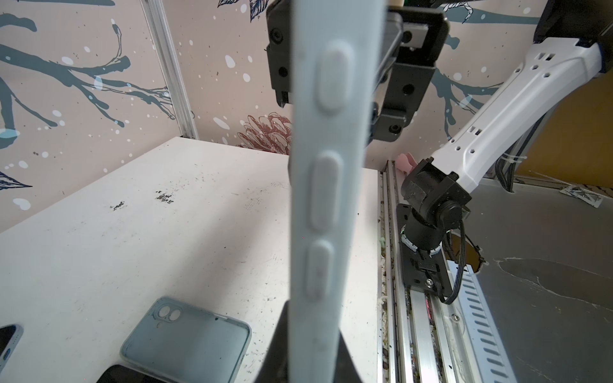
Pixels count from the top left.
The spot at pixel column 243, row 47 sits 24 inches from the camera.
The spot at pixel column 457, row 110 sits 22 inches from the camera.
The spot at pixel column 93, row 287 sits 13 inches from the camera.
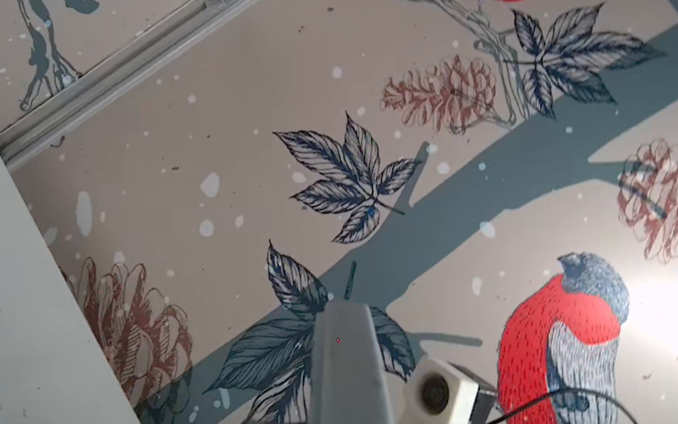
The spot at pixel column 424, row 350 sits 29 inches from the camera.
The spot at pixel column 301, row 96 sits 32 inches from the camera.
The spot at pixel column 671, row 156 sits 29 inches from the camera.
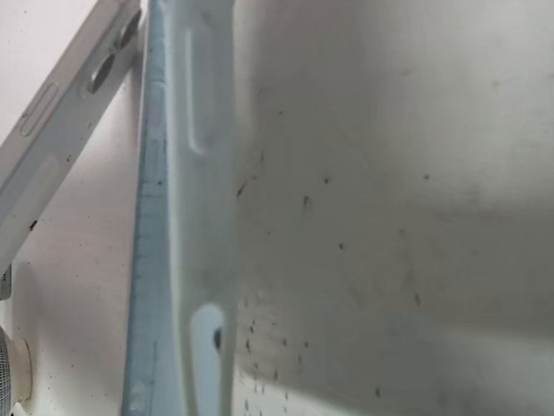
The spot at pixel column 388, row 251 sits 5 inches from the camera.
The spot at pixel column 524, row 67 sits 4 inches from the camera.
The spot at pixel column 325, row 253 sits 5 inches from the camera.
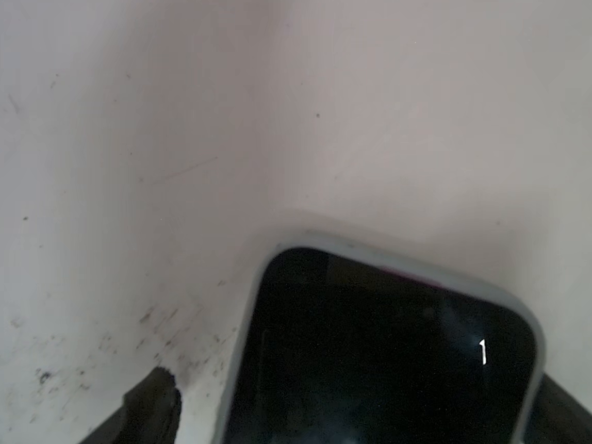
The spot at pixel column 525, row 438 sits 3 inches from the camera.
The spot at pixel column 418, row 64 sits 3 inches from the camera.
The spot at pixel column 80, row 67 sits 4 inches from the camera.
